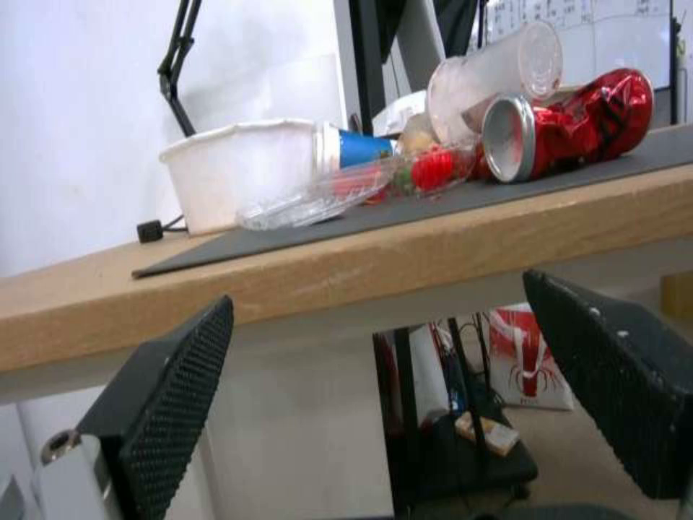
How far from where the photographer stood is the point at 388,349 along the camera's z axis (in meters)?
1.18

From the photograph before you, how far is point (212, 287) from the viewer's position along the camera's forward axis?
0.561ft

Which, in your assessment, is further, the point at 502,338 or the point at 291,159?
the point at 502,338

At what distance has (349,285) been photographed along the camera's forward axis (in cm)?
17.2

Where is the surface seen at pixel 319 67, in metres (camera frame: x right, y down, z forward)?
(-0.061, -0.317, 0.737)

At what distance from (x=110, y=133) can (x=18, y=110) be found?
20.9 centimetres

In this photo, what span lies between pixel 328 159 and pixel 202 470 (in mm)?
690

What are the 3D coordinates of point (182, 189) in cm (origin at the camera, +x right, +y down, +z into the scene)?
(-21.7, -7.7, 45.6)

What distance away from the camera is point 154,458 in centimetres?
7.2

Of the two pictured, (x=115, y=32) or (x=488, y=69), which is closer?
(x=488, y=69)

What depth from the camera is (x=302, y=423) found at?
921mm

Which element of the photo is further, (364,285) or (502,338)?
(502,338)

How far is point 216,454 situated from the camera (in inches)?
36.57

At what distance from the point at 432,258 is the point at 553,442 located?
1322 mm

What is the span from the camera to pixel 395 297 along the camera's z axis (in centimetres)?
17.2

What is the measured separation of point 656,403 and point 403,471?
3.702 feet

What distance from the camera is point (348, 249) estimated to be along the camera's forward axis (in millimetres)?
170

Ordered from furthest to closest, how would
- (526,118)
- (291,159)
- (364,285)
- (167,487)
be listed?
(291,159) → (526,118) → (364,285) → (167,487)

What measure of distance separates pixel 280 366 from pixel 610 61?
283.9cm

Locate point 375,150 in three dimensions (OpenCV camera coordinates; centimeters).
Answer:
(3.8, -12.4, 49.8)

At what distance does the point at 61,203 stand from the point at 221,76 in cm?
45.1

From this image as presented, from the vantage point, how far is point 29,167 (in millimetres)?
812

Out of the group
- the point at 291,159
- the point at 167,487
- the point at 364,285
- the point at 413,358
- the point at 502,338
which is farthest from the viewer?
the point at 502,338
